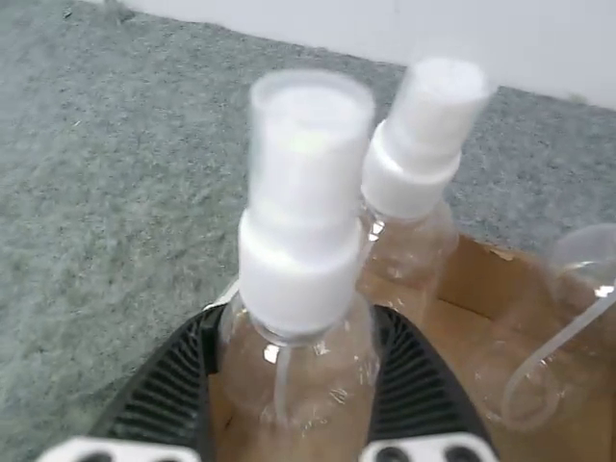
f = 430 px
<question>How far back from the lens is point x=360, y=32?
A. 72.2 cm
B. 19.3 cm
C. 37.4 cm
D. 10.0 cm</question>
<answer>C.</answer>
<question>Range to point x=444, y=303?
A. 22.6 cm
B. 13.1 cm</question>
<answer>A.</answer>
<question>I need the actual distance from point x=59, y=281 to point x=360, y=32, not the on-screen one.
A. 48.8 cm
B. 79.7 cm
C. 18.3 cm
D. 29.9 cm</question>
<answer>D.</answer>
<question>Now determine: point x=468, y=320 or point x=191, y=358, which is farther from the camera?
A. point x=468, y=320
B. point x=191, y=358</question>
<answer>A.</answer>
